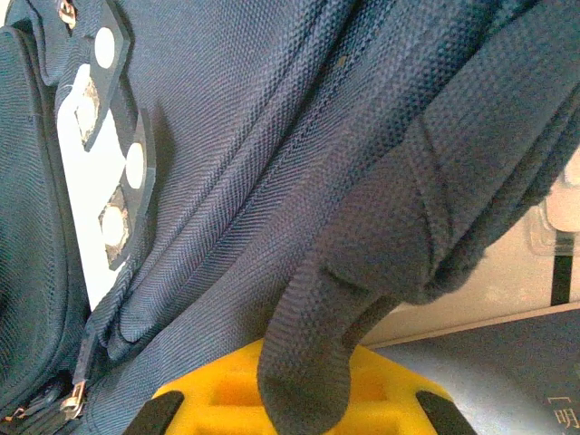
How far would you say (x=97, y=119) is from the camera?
0.146m

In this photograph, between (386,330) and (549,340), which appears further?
(386,330)

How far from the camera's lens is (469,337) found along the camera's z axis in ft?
0.321

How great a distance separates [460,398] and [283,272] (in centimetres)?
6.3

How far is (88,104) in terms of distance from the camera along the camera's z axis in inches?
5.92

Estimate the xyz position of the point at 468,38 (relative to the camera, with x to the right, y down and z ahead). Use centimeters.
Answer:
(3.1, -3.1, 6.0)

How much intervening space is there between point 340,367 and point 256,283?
1.16 inches

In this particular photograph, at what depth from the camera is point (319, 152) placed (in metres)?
0.084

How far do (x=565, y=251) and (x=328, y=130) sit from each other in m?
0.070

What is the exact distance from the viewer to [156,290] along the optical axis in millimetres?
115

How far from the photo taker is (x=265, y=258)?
0.278ft

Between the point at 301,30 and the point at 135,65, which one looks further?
the point at 135,65

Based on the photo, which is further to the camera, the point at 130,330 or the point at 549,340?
the point at 130,330

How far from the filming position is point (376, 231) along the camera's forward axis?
0.199 feet

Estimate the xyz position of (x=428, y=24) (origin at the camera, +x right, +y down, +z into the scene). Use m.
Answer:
(0.024, -0.034, 0.062)

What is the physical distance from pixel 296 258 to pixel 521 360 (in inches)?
2.52

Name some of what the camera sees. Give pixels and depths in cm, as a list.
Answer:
- dark backpack strap (362,272): 6.2 cm

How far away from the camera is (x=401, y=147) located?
63 millimetres
